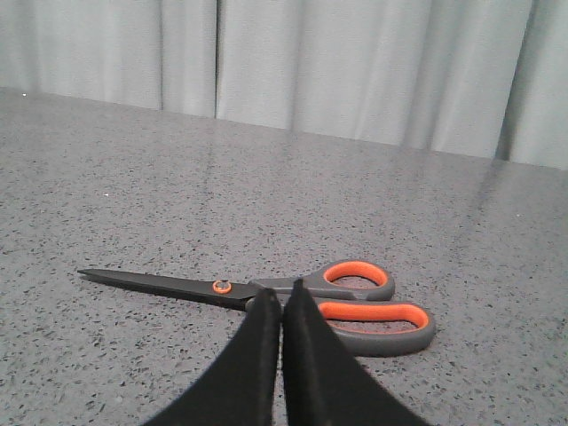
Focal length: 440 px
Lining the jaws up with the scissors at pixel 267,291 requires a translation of 0.2 inches to the left and 0.4 inches up.
